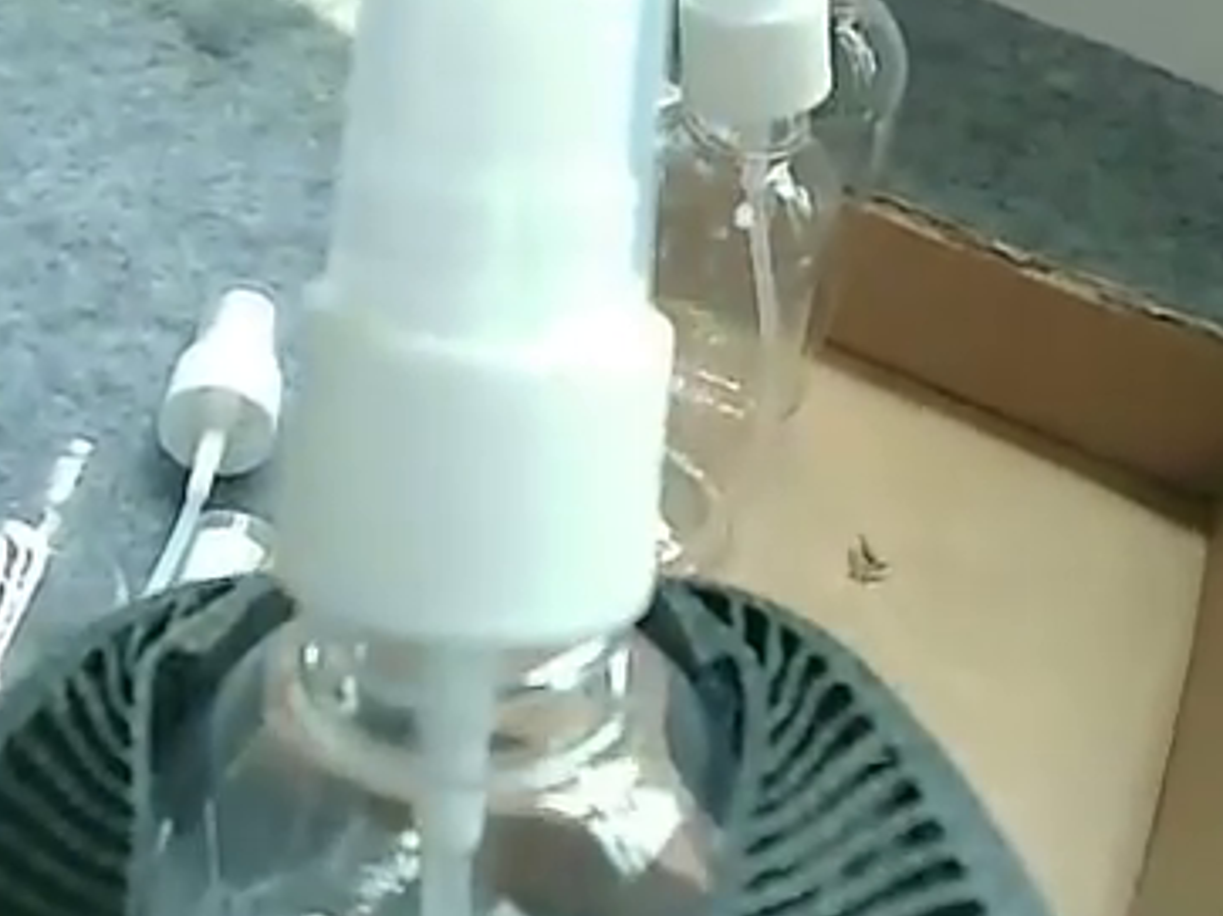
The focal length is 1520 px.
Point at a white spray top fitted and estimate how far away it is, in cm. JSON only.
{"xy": [471, 468], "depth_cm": 9.4}
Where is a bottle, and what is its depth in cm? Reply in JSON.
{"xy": [748, 177], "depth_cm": 23.5}
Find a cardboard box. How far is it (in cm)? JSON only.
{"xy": [1049, 498], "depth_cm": 32.0}
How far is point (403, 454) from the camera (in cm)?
9.4
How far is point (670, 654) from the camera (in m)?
0.108
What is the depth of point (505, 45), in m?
0.088
